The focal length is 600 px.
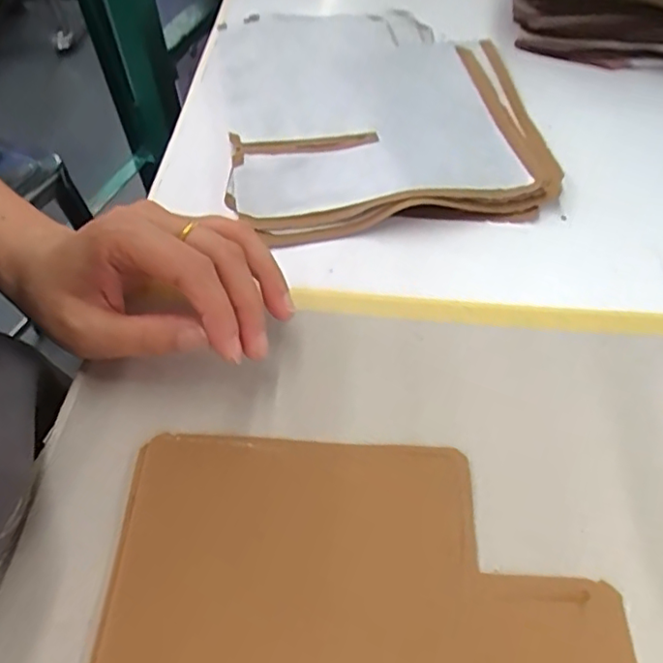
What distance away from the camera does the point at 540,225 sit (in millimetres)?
360

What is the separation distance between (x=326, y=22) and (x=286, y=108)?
0.14m

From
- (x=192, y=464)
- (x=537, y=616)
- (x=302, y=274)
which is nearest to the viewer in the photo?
(x=537, y=616)

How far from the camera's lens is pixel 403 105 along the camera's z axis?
40.9 centimetres

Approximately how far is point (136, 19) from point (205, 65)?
267 millimetres

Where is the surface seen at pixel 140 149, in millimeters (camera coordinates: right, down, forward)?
(-429, -409, 1349)

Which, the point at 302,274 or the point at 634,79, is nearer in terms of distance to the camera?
the point at 302,274

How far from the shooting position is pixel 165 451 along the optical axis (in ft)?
0.86

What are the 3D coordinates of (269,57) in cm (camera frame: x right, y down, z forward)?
(-4.8, -21.0, 46.0)

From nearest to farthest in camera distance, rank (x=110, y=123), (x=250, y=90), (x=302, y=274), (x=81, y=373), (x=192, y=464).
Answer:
(x=192, y=464)
(x=81, y=373)
(x=302, y=274)
(x=250, y=90)
(x=110, y=123)

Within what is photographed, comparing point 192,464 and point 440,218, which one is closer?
point 192,464

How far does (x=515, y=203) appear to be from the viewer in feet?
1.17

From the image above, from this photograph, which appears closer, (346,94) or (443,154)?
(443,154)

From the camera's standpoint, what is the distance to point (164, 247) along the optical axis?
0.841 feet

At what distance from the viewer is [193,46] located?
77.3 centimetres

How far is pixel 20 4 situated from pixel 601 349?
252.6 centimetres

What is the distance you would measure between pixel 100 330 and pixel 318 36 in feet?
1.12

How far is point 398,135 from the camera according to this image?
1.316 feet

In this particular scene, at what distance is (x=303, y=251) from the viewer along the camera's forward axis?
346 millimetres

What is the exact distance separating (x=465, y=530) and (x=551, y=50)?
41.1 centimetres

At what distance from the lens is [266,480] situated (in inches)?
10.23

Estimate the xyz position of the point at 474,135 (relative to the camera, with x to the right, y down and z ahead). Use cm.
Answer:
(9.1, -12.5, 38.2)

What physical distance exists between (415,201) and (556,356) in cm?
11.8
